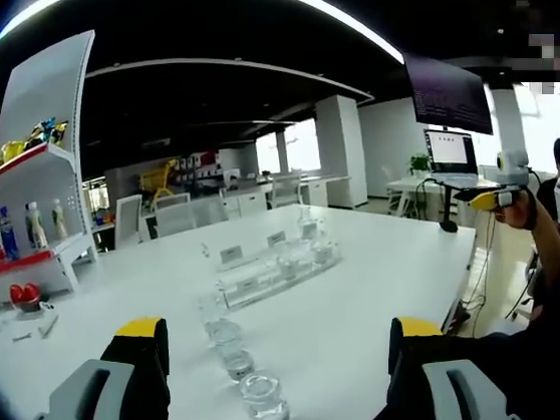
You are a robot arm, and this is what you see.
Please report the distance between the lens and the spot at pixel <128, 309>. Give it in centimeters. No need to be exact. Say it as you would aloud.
Thirty-nine centimetres.
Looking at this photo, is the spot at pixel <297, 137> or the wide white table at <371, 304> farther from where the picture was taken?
The spot at pixel <297, 137>.
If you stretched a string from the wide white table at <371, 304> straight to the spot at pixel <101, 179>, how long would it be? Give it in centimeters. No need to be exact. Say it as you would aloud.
Five hundred eighty-four centimetres.
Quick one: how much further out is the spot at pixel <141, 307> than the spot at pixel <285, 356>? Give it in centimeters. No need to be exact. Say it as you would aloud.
Fourteen centimetres.
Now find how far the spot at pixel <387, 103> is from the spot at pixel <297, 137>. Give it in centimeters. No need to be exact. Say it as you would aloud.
Two hundred sixty-three centimetres.
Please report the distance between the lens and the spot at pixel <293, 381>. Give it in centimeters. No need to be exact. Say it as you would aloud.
Twenty-two centimetres.
